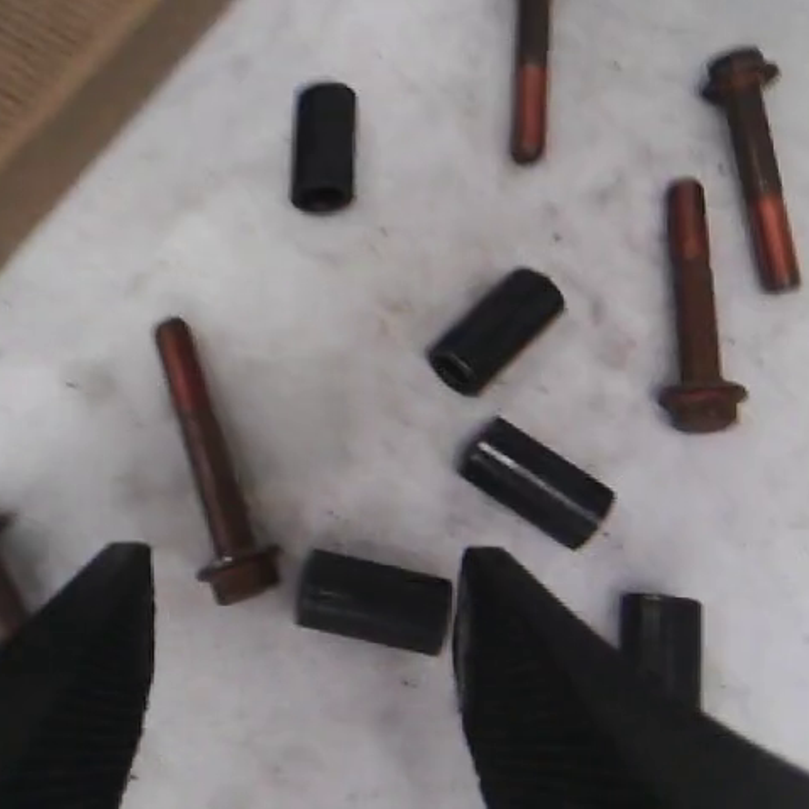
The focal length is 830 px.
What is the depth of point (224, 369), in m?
0.218
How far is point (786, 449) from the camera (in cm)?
21.8
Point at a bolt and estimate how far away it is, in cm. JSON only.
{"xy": [209, 454], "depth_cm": 20.1}
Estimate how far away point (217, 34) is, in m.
0.252
